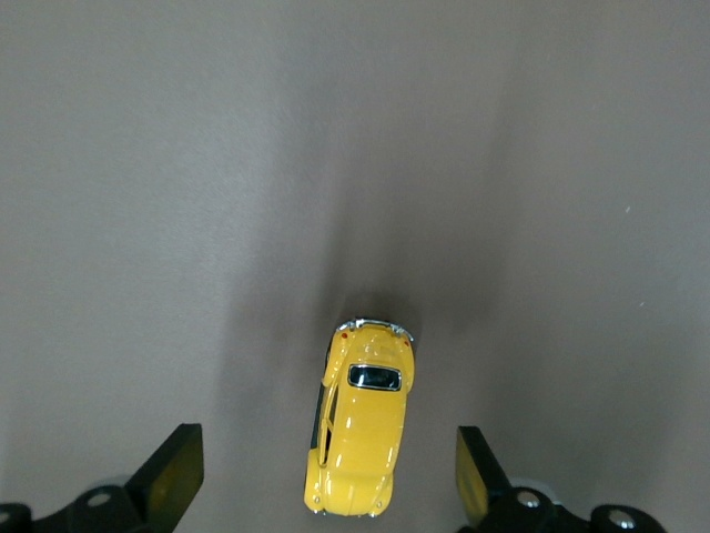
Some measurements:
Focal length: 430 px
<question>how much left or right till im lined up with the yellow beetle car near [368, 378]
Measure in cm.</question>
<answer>1.5 centimeters to the right to line up with the yellow beetle car near [368, 378].</answer>
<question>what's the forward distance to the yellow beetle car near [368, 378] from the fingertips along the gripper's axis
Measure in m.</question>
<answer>0.035 meters from the fingertips.</answer>
